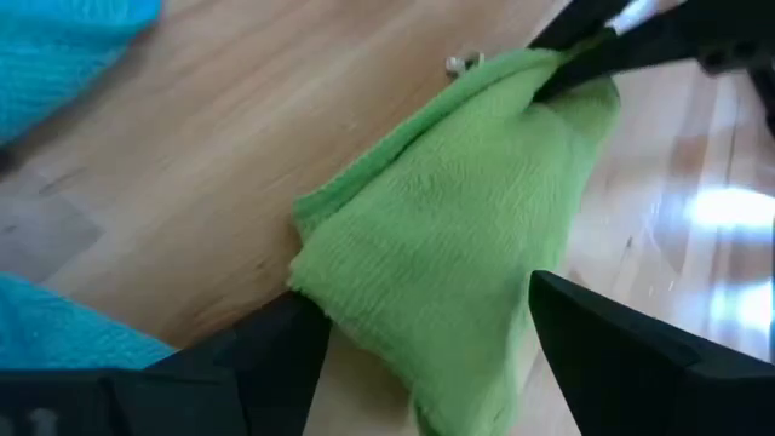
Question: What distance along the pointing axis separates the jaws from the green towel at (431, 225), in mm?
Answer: 8 mm

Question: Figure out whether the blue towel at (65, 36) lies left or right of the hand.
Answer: Left

